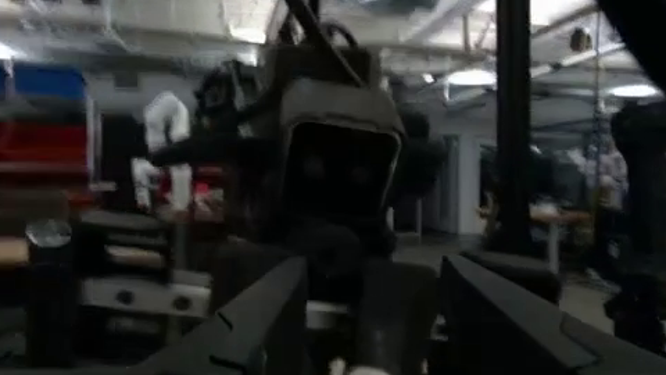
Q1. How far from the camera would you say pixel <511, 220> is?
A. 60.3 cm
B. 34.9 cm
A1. A

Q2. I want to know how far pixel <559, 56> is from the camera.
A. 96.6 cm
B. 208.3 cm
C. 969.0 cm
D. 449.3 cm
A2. D

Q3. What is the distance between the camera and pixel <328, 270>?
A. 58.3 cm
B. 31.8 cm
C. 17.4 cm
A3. C

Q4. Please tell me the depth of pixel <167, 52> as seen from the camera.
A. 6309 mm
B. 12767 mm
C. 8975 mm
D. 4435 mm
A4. D

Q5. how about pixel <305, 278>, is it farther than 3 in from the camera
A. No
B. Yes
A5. B

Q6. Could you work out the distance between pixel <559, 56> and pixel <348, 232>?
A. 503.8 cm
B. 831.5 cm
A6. A

